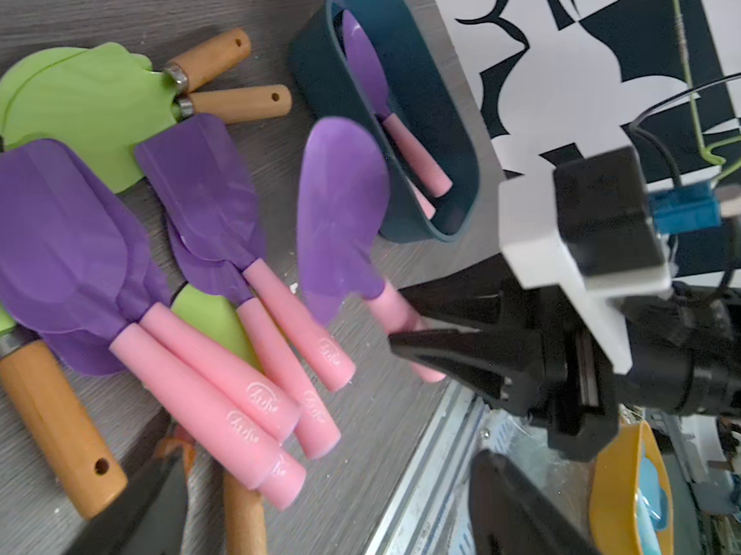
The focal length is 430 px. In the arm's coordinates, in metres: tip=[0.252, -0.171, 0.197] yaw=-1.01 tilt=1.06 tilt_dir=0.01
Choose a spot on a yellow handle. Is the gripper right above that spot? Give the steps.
Yellow handle: pixel (66, 435)
Going straight down, the gripper lands at: (96, 446)
Error right in the image ≈ -0.013 m
Error up in the image ≈ 0.004 m
Image right, in the arm's axes = (cos(yaw), sin(yaw)) = (cos(-1.01), sin(-1.01)) = (0.532, -0.847)
Image up, in the arm's axes = (-sin(yaw), cos(yaw)) = (0.847, 0.532)
Move = error right * image right + error up * image up = -0.013 * (0.532, -0.847) + 0.004 * (0.847, 0.532) = (-0.004, 0.013) m
Target = tip + move = (0.252, -0.171) + (-0.004, 0.013) = (0.248, -0.158) m
Distance to move = sqrt((-0.004)^2 + 0.013^2) = 0.014 m
Lined up (within 0.02 m)? 0.014 < 0.02, so yes
